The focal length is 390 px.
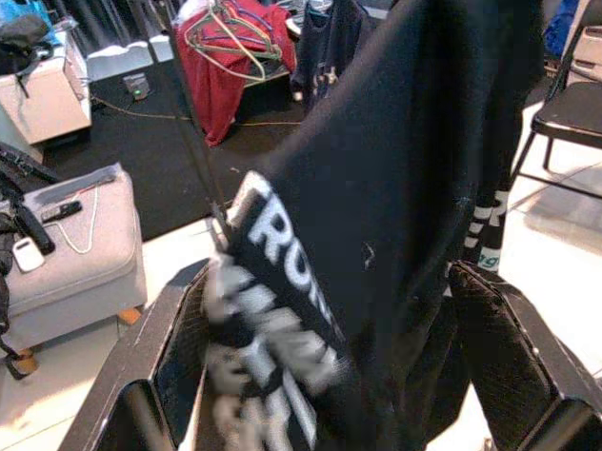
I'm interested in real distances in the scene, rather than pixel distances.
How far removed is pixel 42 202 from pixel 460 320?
4.119 ft

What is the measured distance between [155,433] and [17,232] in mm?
1121

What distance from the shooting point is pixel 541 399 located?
6.8 cm

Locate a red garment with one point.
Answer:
[229, 47]

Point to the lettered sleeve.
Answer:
(282, 284)

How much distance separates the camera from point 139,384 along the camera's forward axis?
67mm

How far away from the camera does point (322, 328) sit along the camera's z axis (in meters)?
0.091

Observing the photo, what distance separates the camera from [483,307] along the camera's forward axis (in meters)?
0.091

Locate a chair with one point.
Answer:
[576, 104]

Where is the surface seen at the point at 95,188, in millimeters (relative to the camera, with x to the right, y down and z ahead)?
(-587, -105, 1117)

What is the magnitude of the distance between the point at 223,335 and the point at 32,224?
3.659ft

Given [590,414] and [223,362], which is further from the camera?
[223,362]

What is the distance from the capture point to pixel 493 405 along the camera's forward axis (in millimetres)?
83

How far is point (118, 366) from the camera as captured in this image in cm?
6.9

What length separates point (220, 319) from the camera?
0.286 feet

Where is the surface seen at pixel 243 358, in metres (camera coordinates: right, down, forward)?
(-0.013, 0.031, 0.090)

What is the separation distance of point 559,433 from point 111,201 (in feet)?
3.784

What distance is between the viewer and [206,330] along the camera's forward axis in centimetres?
8.6

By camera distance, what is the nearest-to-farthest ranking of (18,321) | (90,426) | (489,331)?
1. (90,426)
2. (489,331)
3. (18,321)

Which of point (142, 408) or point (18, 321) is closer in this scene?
point (142, 408)
